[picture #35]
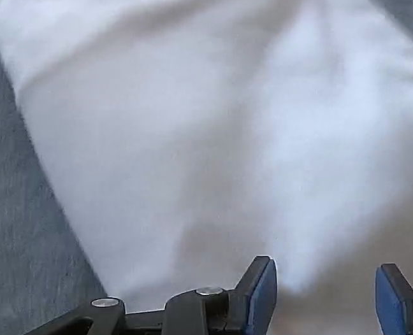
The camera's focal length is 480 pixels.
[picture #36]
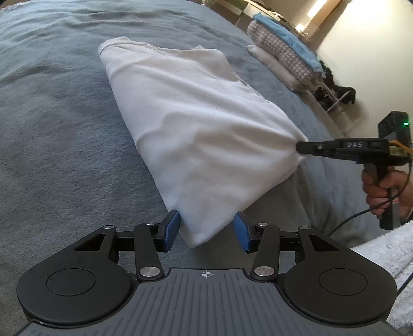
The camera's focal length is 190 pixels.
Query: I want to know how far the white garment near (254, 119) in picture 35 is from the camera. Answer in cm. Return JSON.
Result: {"result_cm": 21.3}
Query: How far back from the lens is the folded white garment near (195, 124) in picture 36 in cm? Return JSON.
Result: {"result_cm": 17.9}
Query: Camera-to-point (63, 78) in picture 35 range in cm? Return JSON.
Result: {"result_cm": 19.5}
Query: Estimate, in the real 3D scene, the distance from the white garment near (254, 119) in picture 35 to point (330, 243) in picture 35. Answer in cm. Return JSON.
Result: {"result_cm": 6.6}
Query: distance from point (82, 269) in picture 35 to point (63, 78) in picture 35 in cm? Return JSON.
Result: {"result_cm": 7.8}
